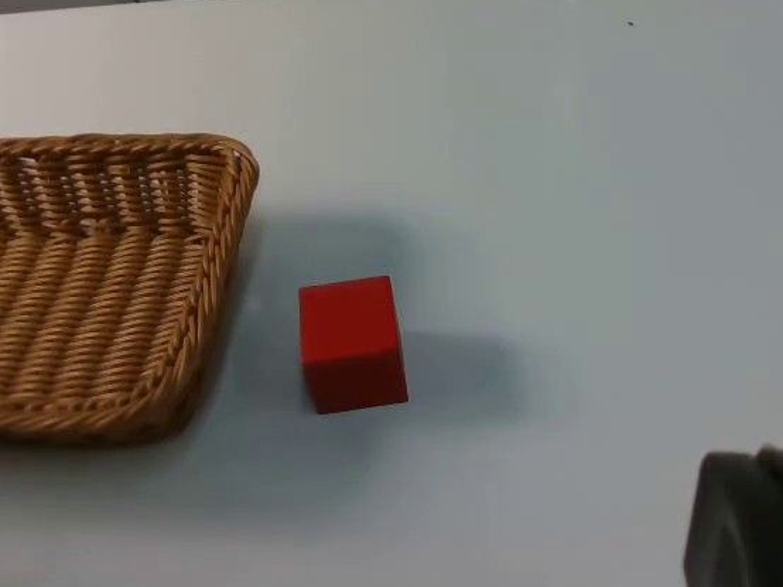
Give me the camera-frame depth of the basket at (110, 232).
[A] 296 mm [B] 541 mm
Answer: [B] 541 mm
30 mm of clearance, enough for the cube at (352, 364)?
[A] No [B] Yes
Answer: [A] No
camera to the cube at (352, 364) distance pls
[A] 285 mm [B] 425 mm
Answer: [B] 425 mm
